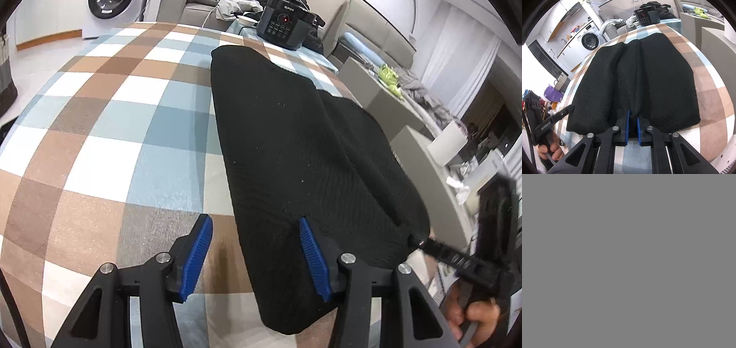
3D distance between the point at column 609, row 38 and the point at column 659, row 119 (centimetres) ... 192.6
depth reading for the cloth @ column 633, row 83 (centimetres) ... 15.4
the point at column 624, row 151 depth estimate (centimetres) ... 12.1
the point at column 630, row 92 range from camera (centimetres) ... 14.5
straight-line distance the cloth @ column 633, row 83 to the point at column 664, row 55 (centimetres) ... 10.5
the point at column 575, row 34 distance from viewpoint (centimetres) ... 139.4
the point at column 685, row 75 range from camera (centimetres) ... 12.6
